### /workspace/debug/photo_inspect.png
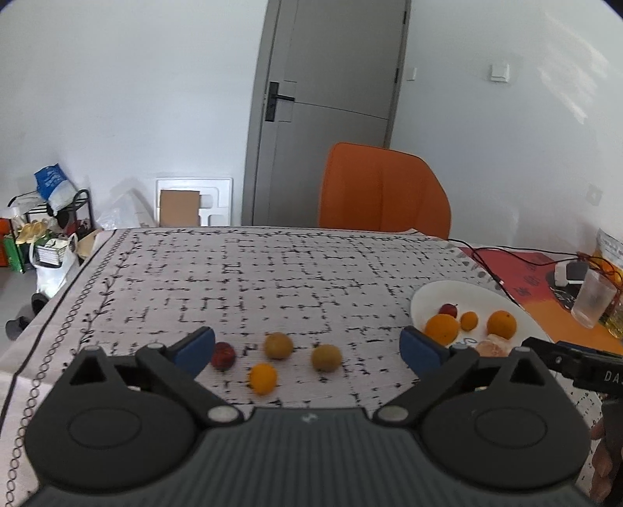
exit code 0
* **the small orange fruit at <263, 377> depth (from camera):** 22 centimeters
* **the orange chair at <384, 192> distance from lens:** 86 centimeters
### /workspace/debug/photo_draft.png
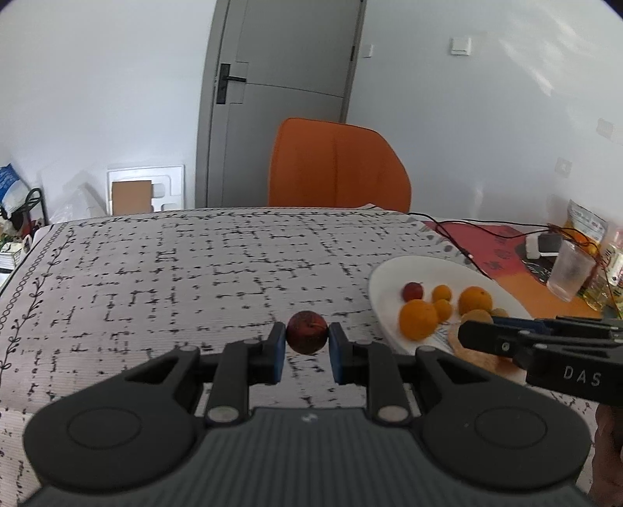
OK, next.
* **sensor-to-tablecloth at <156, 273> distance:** 29 centimeters
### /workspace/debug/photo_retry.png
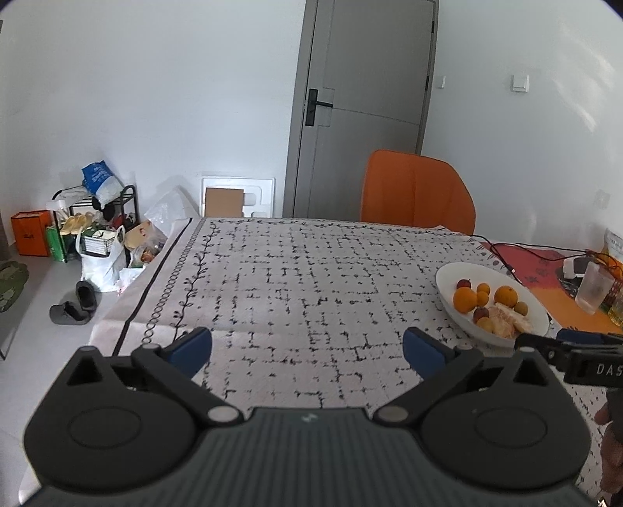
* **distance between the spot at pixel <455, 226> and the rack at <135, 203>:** 186 centimeters
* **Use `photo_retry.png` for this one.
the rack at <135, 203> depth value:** 168 centimeters
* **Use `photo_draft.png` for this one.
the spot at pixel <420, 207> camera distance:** 119 centimeters
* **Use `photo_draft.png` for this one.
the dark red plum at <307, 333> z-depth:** 14 centimeters
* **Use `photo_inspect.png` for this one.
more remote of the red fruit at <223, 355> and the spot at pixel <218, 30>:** the spot at pixel <218, 30>
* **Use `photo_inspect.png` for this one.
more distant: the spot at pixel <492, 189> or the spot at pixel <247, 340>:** the spot at pixel <492, 189>
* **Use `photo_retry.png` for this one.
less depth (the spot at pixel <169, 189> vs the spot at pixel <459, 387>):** the spot at pixel <459, 387>
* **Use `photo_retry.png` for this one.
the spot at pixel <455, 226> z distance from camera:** 93 centimeters
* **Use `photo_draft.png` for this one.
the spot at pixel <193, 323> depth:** 23 centimeters
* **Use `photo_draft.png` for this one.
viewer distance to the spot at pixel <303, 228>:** 44 centimeters
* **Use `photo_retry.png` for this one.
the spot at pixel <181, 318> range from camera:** 32 centimeters
